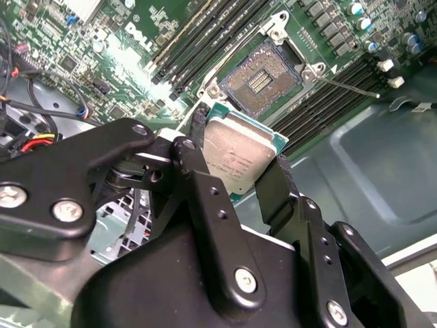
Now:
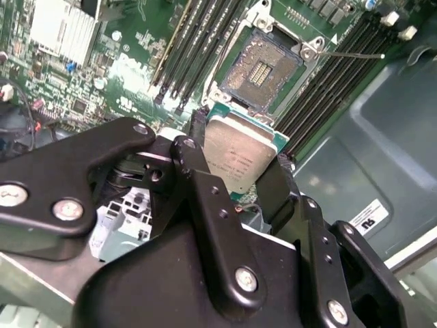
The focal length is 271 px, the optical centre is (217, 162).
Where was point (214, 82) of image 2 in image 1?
[215, 77]
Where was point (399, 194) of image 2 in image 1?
[361, 221]
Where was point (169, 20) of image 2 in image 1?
[188, 4]
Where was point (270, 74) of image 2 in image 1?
[269, 85]
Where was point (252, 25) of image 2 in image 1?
[265, 34]
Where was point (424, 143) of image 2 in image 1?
[391, 181]
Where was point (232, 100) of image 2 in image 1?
[227, 99]
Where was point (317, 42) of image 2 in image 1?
[319, 67]
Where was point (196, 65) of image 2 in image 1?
[202, 56]
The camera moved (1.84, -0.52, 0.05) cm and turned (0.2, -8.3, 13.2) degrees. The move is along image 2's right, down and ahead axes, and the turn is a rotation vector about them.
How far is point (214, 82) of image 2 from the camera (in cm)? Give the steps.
Same point in image 1: (215, 77)
Lens distortion: small
With the camera's turn undone = (215, 77) rotated by (-0.2, 8.3, -13.2) degrees = (235, 76)
Parallax in x = 235 - 214 = 21 px
Pixels from centre = 235 - 217 = 18 px
Depth = (focal length * move right - pixels from centre * move ahead) / parallax = (271 * 1.84 - 18 * 0.05) / 21 = (498.64 - 0.9) / 21 = 497.74 / 21 = 23.7 cm
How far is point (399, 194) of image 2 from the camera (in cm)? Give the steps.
Same point in image 1: (361, 221)
Lens distortion: small
With the camera's turn undone = (361, 221) rotated by (-0.2, 8.3, -13.2) degrees = (427, 185)
Parallax in x = 427 - 399 = 28 px
Pixels from centre = 427 - 217 = 210 px
Depth = (focal length * move right - pixels from centre * move ahead) / parallax = (271 * 1.84 - 210 * 0.05) / 28 = (498.64 - 10.5) / 28 = 488.14 / 28 = 17.4 cm
